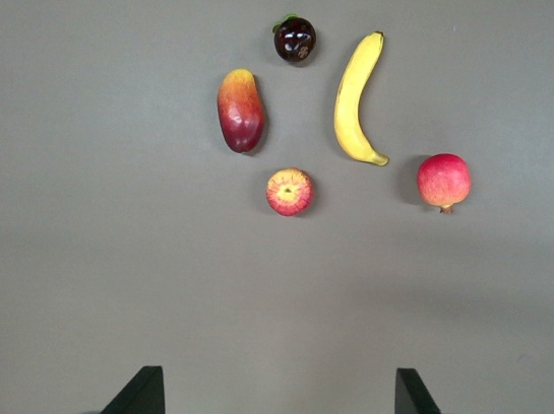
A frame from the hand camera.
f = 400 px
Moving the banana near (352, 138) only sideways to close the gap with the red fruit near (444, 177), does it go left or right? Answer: Right
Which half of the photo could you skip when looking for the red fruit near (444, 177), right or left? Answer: Left
